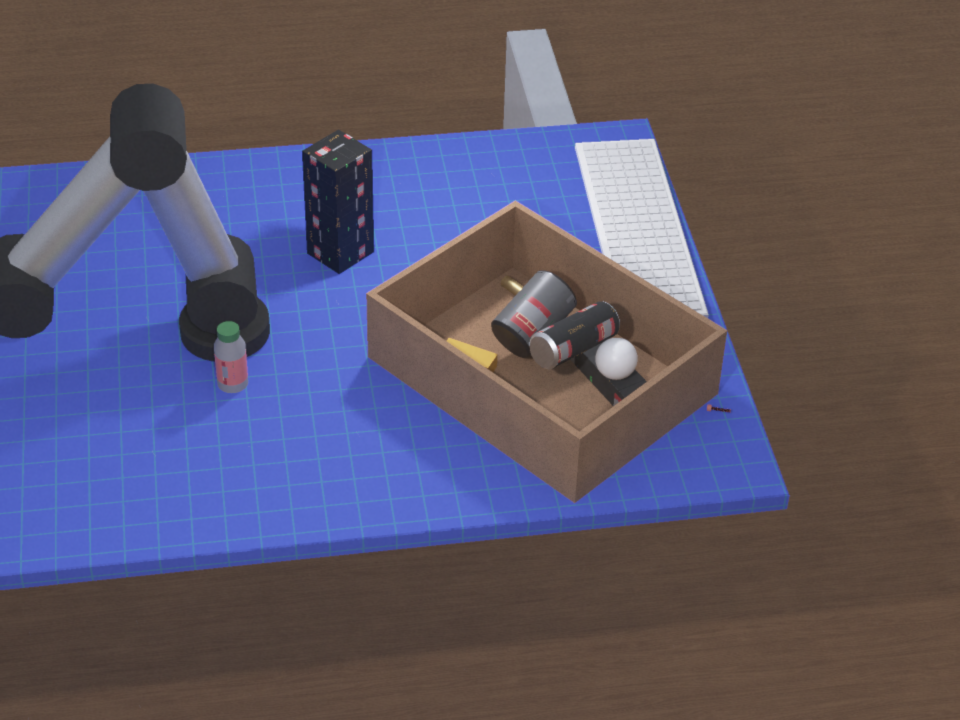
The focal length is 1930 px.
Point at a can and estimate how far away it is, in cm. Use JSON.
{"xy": [574, 335], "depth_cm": 260.8}
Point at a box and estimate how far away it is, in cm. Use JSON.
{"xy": [338, 201], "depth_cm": 280.3}
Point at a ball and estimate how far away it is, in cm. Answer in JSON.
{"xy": [616, 358], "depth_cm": 263.8}
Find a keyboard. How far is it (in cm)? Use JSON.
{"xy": [638, 216], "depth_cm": 298.5}
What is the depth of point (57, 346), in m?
2.764
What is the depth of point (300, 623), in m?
3.583
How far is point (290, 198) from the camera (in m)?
3.027
